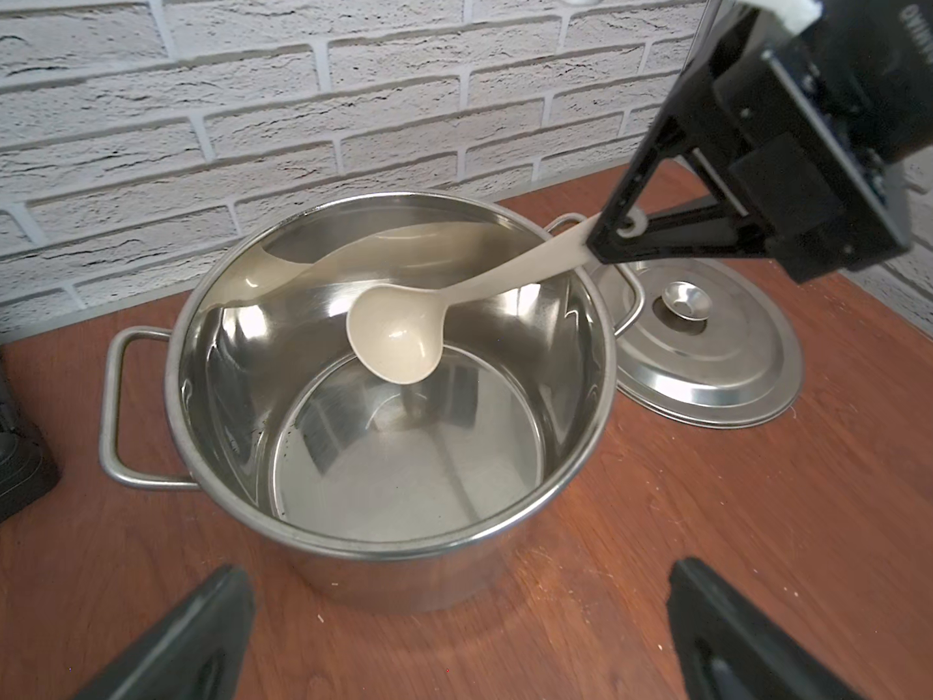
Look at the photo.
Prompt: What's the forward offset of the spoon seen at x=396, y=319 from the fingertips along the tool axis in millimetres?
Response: 251

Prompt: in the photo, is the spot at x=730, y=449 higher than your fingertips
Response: yes

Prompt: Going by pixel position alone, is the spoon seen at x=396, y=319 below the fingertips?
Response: no

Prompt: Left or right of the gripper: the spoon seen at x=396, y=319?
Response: left

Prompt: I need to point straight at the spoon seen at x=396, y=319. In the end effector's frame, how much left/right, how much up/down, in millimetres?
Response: left: 53, down: 65

